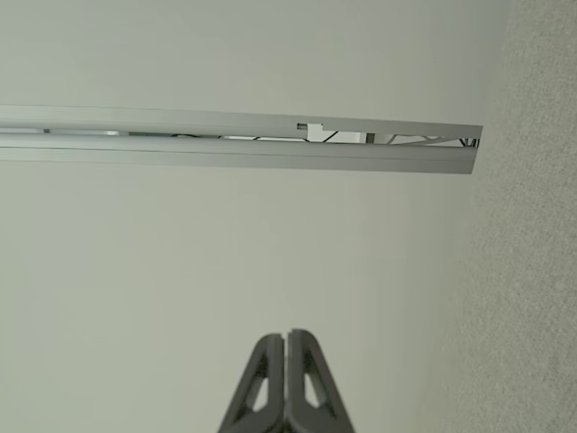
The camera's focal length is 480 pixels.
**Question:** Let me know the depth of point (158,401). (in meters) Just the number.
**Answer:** 0.883

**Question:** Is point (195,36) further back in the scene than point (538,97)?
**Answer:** Yes

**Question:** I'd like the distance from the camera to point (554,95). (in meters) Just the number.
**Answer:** 0.284

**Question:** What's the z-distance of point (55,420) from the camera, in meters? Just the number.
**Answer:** 0.897

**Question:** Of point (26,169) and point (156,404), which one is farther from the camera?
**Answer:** point (156,404)

